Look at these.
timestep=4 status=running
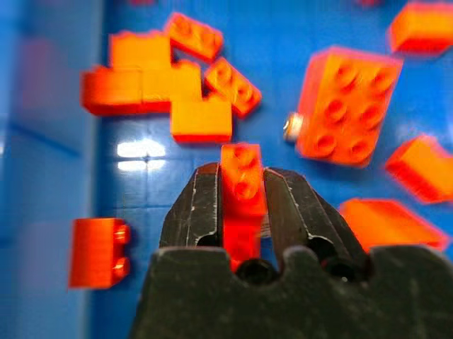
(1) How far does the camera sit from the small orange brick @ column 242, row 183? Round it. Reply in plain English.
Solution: That's 12 cm.
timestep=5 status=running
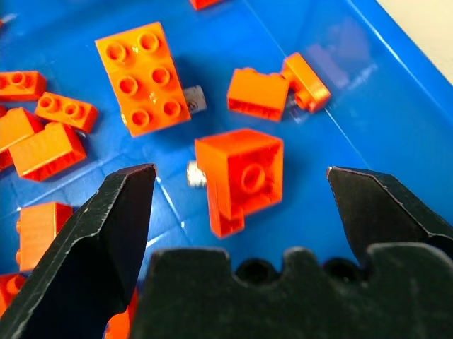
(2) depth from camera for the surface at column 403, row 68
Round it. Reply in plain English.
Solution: 10 cm from the camera.
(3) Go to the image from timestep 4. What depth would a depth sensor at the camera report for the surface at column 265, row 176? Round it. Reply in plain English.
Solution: Close to 12 cm.
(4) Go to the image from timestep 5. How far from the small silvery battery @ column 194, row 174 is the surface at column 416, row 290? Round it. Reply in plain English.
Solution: It's about 10 cm.
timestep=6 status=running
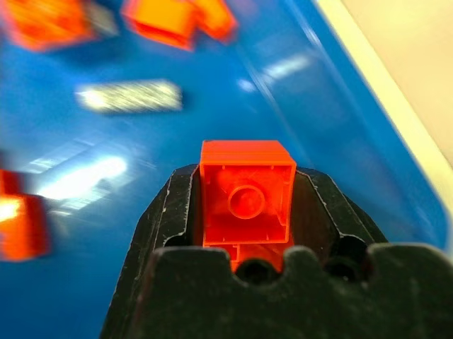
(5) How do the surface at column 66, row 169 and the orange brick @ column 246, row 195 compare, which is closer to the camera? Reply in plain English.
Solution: Looks like the orange brick @ column 246, row 195.
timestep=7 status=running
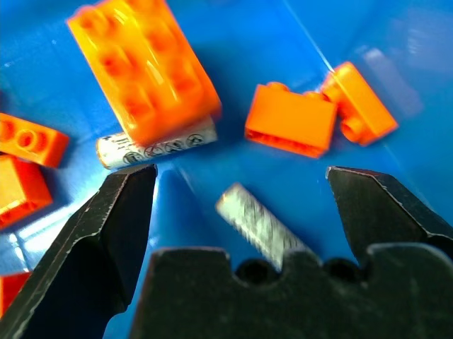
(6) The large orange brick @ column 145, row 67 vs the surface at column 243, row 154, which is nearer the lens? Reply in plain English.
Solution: That would be the large orange brick @ column 145, row 67.
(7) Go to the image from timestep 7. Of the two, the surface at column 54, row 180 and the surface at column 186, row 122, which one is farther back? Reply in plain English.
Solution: The surface at column 54, row 180 is more distant.
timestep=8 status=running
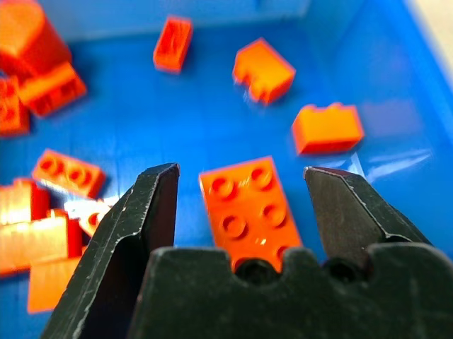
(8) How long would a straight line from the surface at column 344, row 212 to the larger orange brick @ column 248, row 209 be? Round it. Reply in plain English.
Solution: Around 3 cm.
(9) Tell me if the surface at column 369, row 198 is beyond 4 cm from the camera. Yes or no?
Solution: yes
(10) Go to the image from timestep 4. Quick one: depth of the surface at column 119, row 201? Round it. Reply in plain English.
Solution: 14 cm from the camera.
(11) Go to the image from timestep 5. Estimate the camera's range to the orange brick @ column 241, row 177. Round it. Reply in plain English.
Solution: Its depth is about 12 cm.
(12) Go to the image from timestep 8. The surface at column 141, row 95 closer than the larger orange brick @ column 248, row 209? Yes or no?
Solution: no
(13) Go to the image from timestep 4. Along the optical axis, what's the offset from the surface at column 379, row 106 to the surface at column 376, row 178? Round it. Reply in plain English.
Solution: The surface at column 376, row 178 is farther by 3 cm.
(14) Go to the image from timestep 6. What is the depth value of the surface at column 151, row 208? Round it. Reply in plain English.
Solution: Roughly 7 cm from the viewpoint.
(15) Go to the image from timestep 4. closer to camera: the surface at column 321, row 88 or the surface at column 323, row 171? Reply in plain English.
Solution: The surface at column 321, row 88 is closer.
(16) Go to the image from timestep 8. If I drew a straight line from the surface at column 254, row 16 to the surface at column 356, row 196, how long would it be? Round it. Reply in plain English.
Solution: It's about 15 cm.
